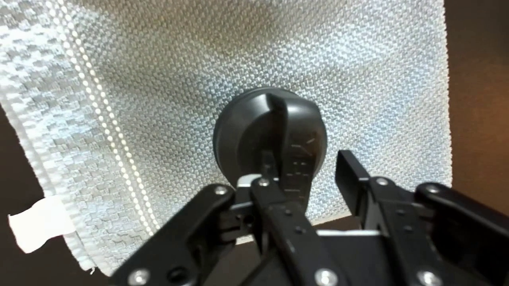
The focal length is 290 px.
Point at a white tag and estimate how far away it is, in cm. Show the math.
Location: (43, 223)
Edge pixels: (14, 236), (65, 211)
Span in the image = √((65 − 14)² + (236 − 211)²) = 57 px
Actual span ≈ 4.4 cm
Depth = focal length × actual span / span in the image = 290 × 4.4 / 57 = 22.4 cm
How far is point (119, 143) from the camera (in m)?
0.233
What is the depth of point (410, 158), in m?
0.256
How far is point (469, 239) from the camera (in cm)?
10.4
